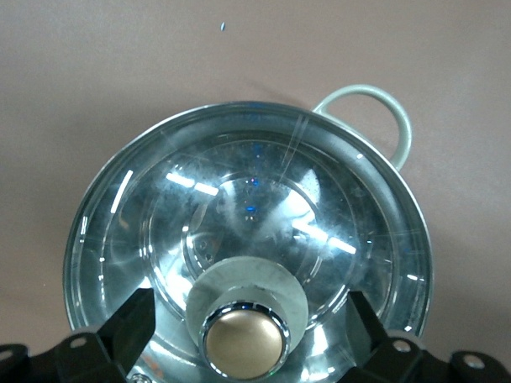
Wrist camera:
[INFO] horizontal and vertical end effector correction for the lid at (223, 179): 2.9cm to the left, 5.8cm up.
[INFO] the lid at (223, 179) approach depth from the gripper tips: 10.5cm.
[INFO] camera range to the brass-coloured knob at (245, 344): 15.2cm.
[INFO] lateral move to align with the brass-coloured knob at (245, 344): 0.2cm to the left.
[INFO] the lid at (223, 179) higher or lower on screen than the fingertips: Higher.
